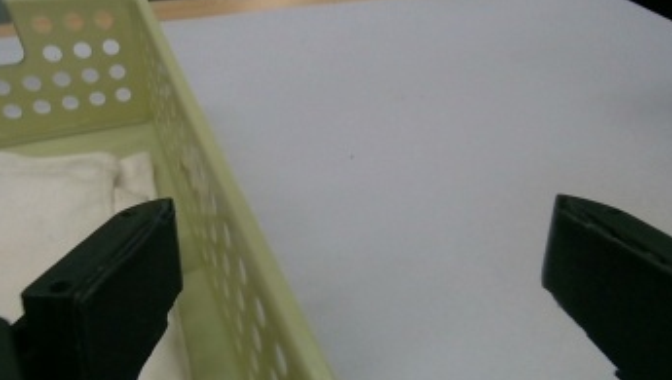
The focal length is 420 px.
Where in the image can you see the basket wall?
(195,182)

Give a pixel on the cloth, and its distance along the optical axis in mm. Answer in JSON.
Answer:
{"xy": [8, 221], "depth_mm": 181}

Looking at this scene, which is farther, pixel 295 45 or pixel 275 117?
pixel 295 45

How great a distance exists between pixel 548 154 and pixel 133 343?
0.993 ft

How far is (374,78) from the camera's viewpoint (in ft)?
1.145

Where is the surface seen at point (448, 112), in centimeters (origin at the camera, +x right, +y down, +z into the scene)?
(8.6, -6.0, 32.8)

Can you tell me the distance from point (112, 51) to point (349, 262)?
18.3 centimetres

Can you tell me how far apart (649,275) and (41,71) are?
277 mm

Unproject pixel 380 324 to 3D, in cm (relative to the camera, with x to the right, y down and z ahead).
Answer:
(2.1, 6.3, 19.8)

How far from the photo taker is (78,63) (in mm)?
233

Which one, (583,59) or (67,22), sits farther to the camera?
(583,59)

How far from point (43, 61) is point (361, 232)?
0.652 feet

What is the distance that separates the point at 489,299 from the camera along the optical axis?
0.216 metres

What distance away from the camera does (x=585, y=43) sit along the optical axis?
45.0 cm

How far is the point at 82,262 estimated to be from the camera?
0.066 metres

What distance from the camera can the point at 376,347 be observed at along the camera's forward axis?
0.190m

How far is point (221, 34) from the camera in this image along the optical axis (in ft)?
1.218

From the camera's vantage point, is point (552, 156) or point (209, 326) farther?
point (552, 156)

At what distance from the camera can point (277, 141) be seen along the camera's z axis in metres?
0.280
